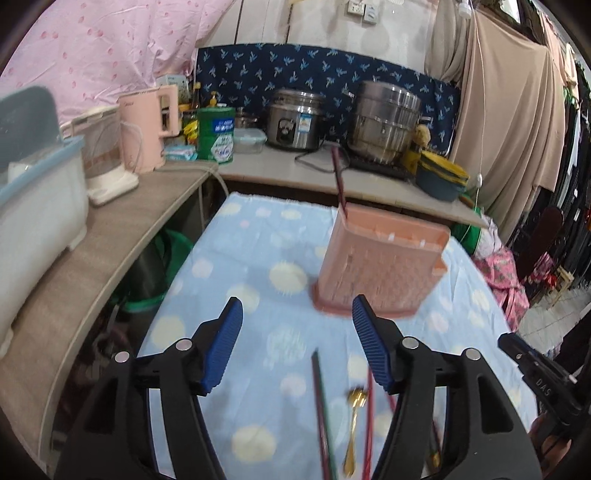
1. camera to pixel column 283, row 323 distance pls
29.6 cm
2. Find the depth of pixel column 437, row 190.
74.9 cm
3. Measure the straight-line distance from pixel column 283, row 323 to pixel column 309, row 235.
21.7 cm
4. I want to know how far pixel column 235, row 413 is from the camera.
18.8 cm
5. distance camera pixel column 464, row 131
86.6 cm
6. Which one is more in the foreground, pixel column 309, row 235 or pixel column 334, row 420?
pixel column 334, row 420
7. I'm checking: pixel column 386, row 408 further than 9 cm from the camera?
yes
